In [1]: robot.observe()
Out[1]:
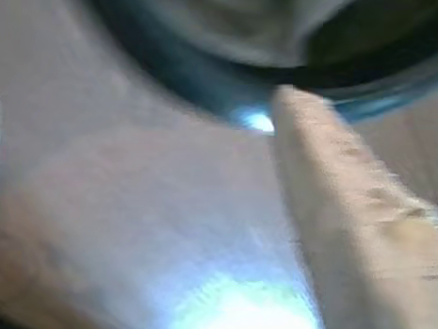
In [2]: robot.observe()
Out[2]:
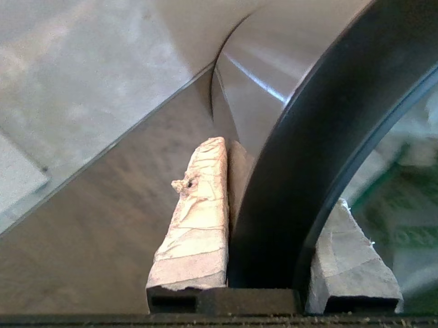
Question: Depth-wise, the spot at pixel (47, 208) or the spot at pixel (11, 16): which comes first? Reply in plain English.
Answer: The spot at pixel (11, 16) is nearer the lens.

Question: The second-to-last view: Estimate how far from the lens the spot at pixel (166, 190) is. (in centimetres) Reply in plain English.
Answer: I'd estimate 67 cm.

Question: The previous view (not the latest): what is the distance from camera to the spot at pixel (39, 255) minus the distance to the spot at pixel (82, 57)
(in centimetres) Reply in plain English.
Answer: It's 9 cm farther away.

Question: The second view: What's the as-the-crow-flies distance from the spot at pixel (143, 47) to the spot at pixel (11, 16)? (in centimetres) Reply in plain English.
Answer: Just about 17 cm.

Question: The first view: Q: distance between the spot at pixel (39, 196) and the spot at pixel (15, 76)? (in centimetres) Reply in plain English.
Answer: Best guess: 14 cm.

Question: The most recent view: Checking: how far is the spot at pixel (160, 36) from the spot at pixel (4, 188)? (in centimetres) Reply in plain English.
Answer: It comes to 29 cm.

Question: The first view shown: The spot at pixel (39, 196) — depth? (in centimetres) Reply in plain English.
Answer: 60 cm, roughly.

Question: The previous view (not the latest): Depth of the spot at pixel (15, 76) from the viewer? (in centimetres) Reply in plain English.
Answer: It's roughly 53 cm from the lens.

